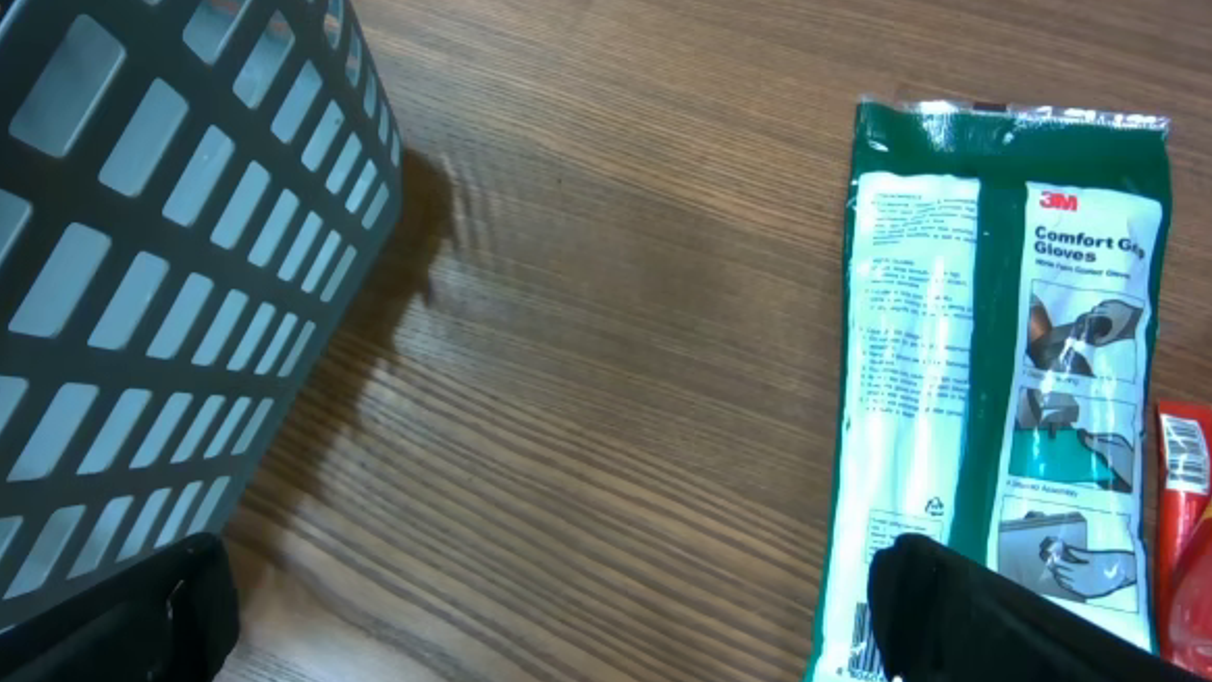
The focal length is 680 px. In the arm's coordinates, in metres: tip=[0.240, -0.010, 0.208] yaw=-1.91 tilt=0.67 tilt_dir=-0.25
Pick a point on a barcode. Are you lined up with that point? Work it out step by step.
Barcode: at (1181, 435)
Going straight down, the gripper lands at: (595, 506)
Offset right in the picture ≈ 0.254 m
Offset up in the picture ≈ 0.032 m
Picture right, in the arm's axes = (cos(yaw), sin(yaw)) = (cos(-1.91), sin(-1.91)) = (-0.333, -0.943)
Picture up, in the arm's axes = (-sin(yaw), cos(yaw)) = (0.943, -0.333)
Move = offset right * picture right + offset up * picture up = 0.254 * (-0.333, -0.943) + 0.032 * (0.943, -0.333) = (-0.054, -0.250) m
Goal = tip + move = (0.240, -0.010) + (-0.054, -0.250) = (0.186, -0.260) m
Length of the move = sqrt((-0.054)^2 + (-0.250)^2) = 0.256 m
Lined up (within 0.02 m)? 0.256 >= 0.02, so no
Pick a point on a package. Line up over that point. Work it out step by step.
Package: at (1011, 198)
Going straight down, the gripper lands at: (595, 506)
Offset right in the picture ≈ 0.191 m
Offset up in the picture ≈ 0.138 m
Picture right, in the arm's axes = (cos(yaw), sin(yaw)) = (cos(-1.91), sin(-1.91)) = (-0.333, -0.943)
Picture up, in the arm's axes = (-sin(yaw), cos(yaw)) = (0.943, -0.333)
Move = offset right * picture right + offset up * picture up = 0.191 * (-0.333, -0.943) + 0.138 * (0.943, -0.333) = (0.067, -0.226) m
Goal = tip + move = (0.240, -0.010) + (0.067, -0.226) = (0.307, -0.236) m
Length of the move = sqrt(0.067^2 + (-0.226)^2) = 0.236 m
Lined up already (within 0.02 m)? 0.236 >= 0.02, so no
